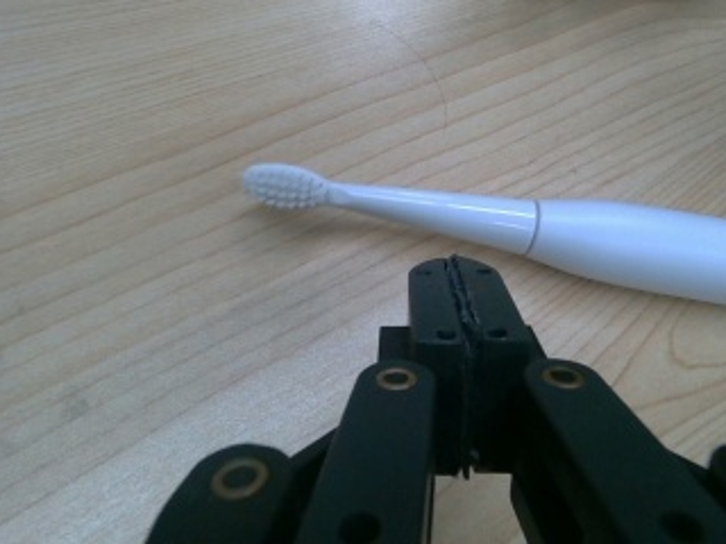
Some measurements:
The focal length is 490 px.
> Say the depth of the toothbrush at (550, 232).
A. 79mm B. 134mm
B. 134mm
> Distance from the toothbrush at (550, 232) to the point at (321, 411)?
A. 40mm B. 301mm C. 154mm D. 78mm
D. 78mm
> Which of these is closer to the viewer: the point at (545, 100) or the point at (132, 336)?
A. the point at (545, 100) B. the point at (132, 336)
B. the point at (132, 336)
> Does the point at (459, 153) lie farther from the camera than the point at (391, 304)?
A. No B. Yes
B. Yes
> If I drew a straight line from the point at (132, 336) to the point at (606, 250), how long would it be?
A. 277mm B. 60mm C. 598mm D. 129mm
D. 129mm
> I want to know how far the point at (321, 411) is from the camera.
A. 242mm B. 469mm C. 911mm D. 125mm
D. 125mm
